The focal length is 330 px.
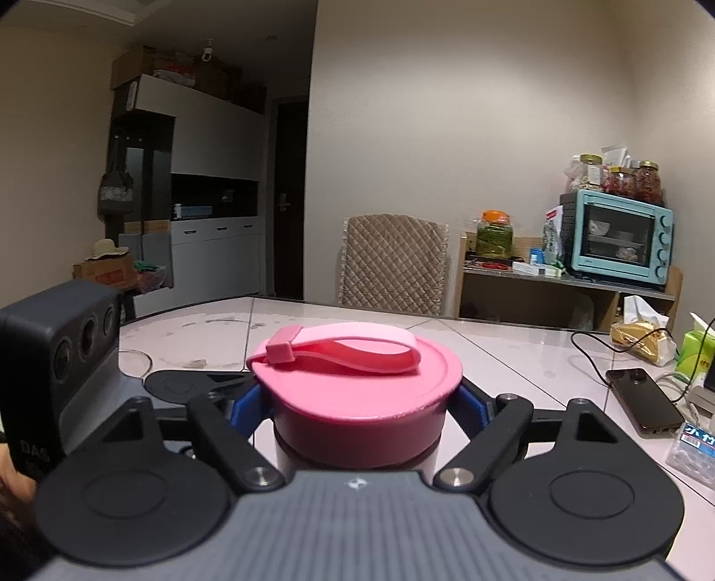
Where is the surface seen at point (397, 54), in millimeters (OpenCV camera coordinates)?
(171, -1105, 1185)

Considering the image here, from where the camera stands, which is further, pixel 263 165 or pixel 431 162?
pixel 263 165

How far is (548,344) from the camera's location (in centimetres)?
52.4

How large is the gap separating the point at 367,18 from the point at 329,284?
134.7cm

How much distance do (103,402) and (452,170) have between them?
4.493 feet

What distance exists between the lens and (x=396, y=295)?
1.279 m

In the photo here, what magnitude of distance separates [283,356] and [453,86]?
4.759 feet

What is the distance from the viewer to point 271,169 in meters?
3.001

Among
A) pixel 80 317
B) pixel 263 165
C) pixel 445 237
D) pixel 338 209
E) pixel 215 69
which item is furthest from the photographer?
pixel 263 165

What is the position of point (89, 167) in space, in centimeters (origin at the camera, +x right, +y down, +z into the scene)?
(-178.9, -88.5, 152.7)

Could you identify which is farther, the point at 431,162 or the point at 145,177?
the point at 145,177

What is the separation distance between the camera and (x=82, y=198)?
1.528 meters

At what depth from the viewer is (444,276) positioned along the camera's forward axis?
4.236 ft

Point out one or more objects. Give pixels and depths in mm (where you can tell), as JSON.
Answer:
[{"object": "teal toaster oven", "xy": [617, 237], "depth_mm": 897}, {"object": "pink cap", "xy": [358, 402], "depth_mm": 109}, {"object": "phone", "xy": [644, 400]}]

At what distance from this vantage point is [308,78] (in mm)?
2552

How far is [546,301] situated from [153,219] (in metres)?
2.485

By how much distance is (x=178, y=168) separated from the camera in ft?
6.576

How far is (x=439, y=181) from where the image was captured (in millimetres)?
1278
